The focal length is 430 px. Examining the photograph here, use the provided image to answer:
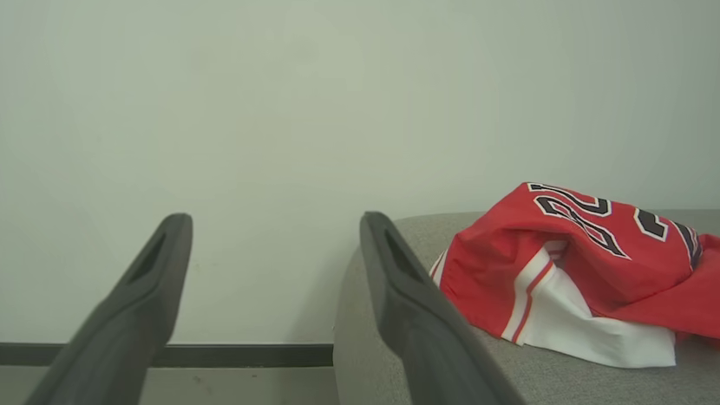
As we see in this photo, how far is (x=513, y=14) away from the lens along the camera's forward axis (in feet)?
1.809

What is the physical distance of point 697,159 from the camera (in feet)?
2.133

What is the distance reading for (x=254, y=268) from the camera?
646 mm

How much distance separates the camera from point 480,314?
364mm

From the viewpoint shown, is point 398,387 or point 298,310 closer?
point 398,387

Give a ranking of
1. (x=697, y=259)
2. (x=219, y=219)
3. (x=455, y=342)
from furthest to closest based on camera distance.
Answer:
(x=219, y=219)
(x=697, y=259)
(x=455, y=342)

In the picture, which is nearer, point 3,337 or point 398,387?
point 398,387

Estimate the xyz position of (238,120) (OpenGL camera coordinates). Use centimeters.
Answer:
(-16.2, 11.1, -55.7)

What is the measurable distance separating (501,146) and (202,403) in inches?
23.29

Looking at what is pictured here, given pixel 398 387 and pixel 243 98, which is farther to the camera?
pixel 243 98

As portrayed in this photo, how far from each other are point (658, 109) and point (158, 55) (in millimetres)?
654

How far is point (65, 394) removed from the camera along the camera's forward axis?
0.060 meters

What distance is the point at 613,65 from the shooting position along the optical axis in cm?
58.9

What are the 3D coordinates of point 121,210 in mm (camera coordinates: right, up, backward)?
(-349, -11, -581)

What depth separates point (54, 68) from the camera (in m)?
0.497

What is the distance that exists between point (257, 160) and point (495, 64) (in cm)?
33.1

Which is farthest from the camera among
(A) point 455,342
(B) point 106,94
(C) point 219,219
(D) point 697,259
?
(C) point 219,219

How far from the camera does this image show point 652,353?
0.308 m

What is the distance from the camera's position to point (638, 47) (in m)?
0.581

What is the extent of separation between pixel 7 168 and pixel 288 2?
0.456 m

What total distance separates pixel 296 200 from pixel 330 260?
113 millimetres

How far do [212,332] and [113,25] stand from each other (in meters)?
0.485

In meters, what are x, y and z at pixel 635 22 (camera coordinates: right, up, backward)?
(0.331, 0.218, -0.569)
